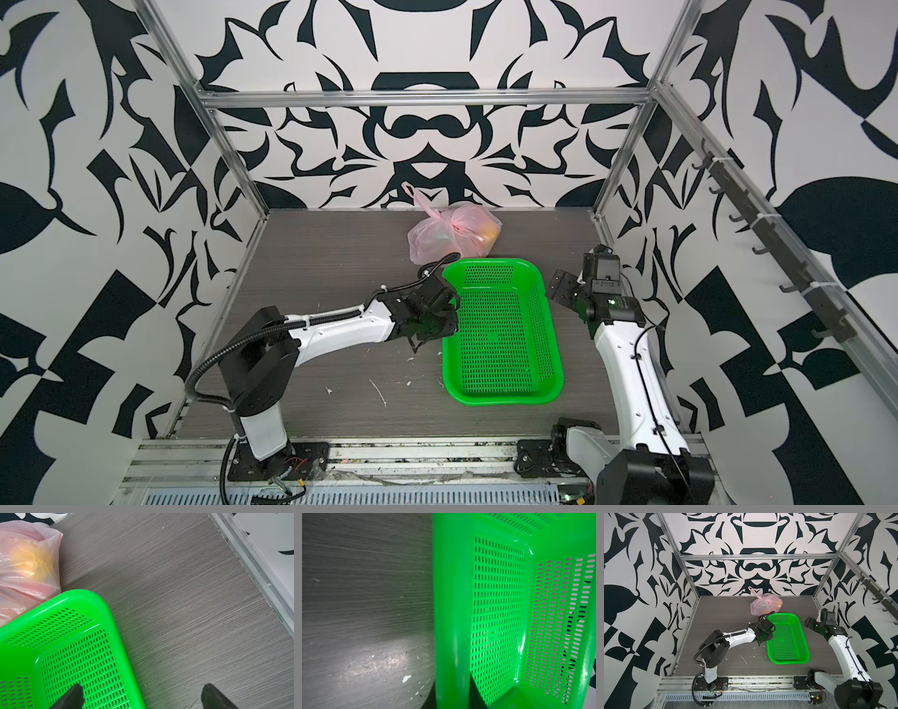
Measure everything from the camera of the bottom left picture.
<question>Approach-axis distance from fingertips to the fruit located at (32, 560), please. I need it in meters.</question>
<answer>roughly 0.219m</answer>
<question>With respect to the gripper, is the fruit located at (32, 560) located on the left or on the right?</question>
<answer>left</answer>
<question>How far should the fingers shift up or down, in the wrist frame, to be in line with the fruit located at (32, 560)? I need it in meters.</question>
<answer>0.047m up</answer>
